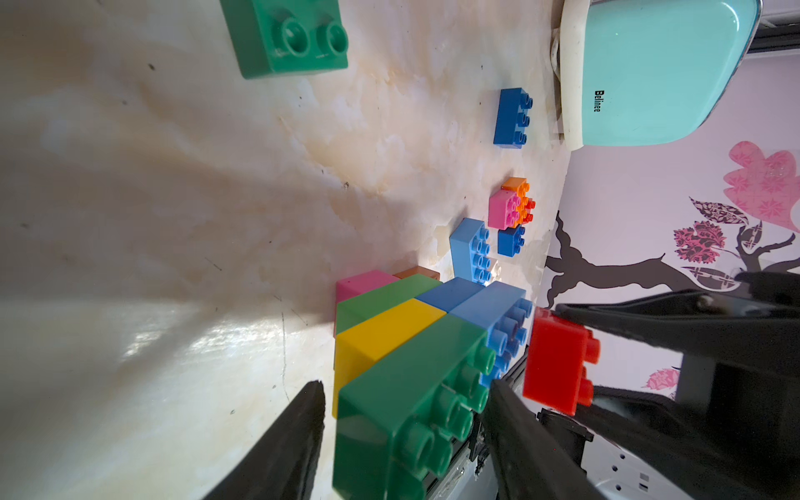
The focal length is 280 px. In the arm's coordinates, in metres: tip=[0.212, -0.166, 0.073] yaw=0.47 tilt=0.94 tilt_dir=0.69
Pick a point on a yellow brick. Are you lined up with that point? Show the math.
Yellow brick: at (365, 342)
Where the gripper would land, going straight down: (402, 398)
Gap right in the picture ≈ -0.004 m
Gap up in the picture ≈ 0.018 m
Picture right, in the arm's axes = (cos(yaw), sin(yaw)) = (cos(0.47), sin(0.47)) = (0.892, 0.453)
Picture up, in the arm's axes = (-sin(yaw), cos(yaw)) = (-0.453, 0.892)
Move = gap right × picture right + gap up × picture up = -0.004 × (0.892, 0.453) + 0.018 × (-0.453, 0.892) = (-0.012, 0.014) m
Goal = tip + move = (0.212, -0.166) + (-0.012, 0.014) = (0.200, -0.152) m
Length of the move = √((-0.012)² + 0.014²) = 0.018 m
Lined up (within 0.02 m)? 0.018 < 0.02, so yes
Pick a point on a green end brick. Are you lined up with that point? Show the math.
Green end brick: at (287, 37)
Where the gripper would land, going straight down: (402, 398)
Gap right in the picture ≈ -0.006 m
Gap up in the picture ≈ 0.105 m
Picture right, in the arm's axes = (cos(yaw), sin(yaw)) = (cos(0.47), sin(0.47)) = (0.892, 0.453)
Picture up, in the arm's axes = (-sin(yaw), cos(yaw)) = (-0.453, 0.892)
Move = gap right × picture right + gap up × picture up = -0.006 × (0.892, 0.453) + 0.105 × (-0.453, 0.892) = (-0.053, 0.091) m
Goal = tip + move = (0.212, -0.166) + (-0.053, 0.091) = (0.159, -0.075) m
Length of the move = √((-0.053)² + 0.091²) = 0.105 m
Lined up (within 0.02 m)? 0.105 ≥ 0.02, so no
